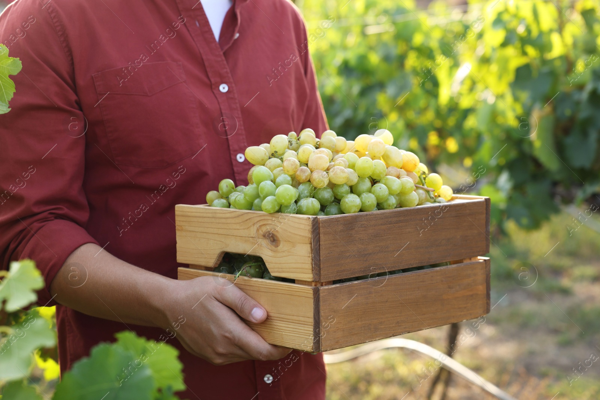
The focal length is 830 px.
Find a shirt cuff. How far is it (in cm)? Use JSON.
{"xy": [55, 252], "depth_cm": 92.3}
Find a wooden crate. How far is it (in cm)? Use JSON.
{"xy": [348, 258], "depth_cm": 88.1}
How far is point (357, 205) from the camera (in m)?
0.91
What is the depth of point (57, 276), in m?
0.93
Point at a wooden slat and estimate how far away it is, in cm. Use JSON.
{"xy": [402, 303], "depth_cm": 93.5}
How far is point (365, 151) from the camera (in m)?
1.00
